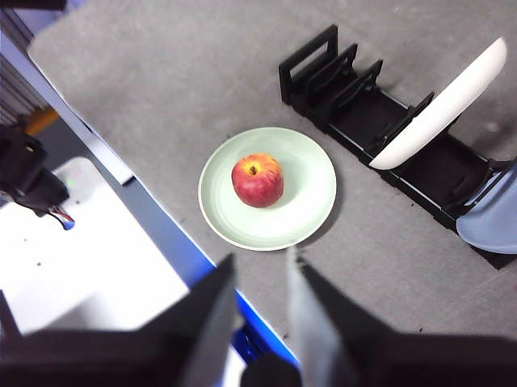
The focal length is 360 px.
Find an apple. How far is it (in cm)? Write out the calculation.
Location: (257, 176)
Endpoints: (257, 153), (257, 206)
Apparent size = 206 - 153 = 53 px
Real size ~ 7.3 cm
Depth = focal length * real size / apparent size = 360 * 7.3 / 53 = 49.6 cm
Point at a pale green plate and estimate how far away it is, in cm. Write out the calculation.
Location: (273, 227)
Endpoints: (199, 189), (335, 189)
Apparent size = 335 - 199 = 136 px
Real size ~ 19.7 cm
Depth = focal length * real size / apparent size = 360 * 19.7 / 136 = 52.1 cm
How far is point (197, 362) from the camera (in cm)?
7.9
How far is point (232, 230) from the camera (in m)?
0.513
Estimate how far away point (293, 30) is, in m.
0.689
